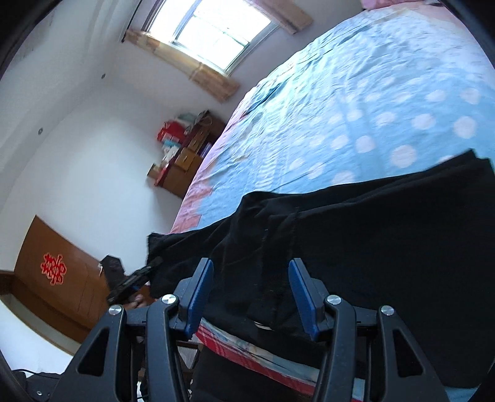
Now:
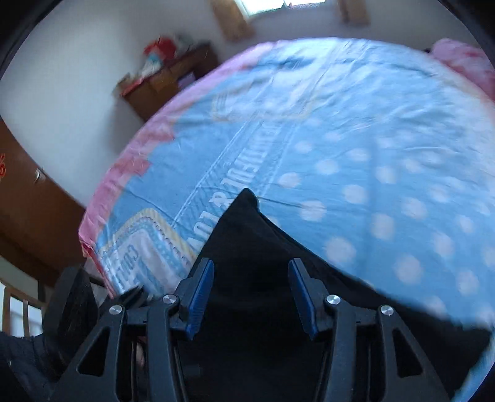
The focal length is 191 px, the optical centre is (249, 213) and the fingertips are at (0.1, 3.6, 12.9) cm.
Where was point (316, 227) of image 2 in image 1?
[321, 178]
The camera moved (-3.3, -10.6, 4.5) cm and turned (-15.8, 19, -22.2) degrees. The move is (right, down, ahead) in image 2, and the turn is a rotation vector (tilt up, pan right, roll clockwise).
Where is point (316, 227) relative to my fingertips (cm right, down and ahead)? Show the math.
Same point in image 1: (321, 178)
Lens distortion: small
Without the rotation = (321, 178) rotated by (15.8, -19, 22.2) degrees = (276, 144)
Disparity in y = 144 - 227 = -83 px
Pixels from centre = 144 - 213 = -69 px
Depth = (focal length × move down - pixels from centre × move ahead) / disparity = (191 × (-10.6) - (-69) × 4.5) / (-83) = (-2024.6 - (-310.5)) / (-83) = -1714.1 / (-83) = 20.7 cm
Right of the camera ≈ 7.5 cm
Down from the camera ≈ 1.6 cm
From the fingertips = (right, down, depth) - fingertips = (7.5, 1.6, 20.7) - (0.1, 3.6, 12.9) = (7.4, -2.0, 7.8) cm
Between the fingers? no
